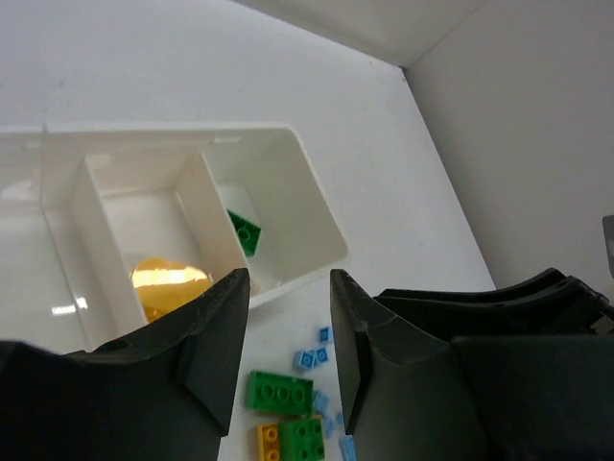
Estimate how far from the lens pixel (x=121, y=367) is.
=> about 4.9 centimetres
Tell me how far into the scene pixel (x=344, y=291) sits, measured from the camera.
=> about 11.5 centimetres
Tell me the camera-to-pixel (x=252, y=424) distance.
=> about 31.6 centimetres
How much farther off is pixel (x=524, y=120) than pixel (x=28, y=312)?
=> about 41.1 centimetres
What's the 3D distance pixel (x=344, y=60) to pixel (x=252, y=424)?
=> about 59.2 centimetres
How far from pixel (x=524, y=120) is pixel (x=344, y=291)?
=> about 69.9 centimetres
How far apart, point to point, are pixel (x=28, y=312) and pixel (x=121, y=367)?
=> about 26.4 centimetres
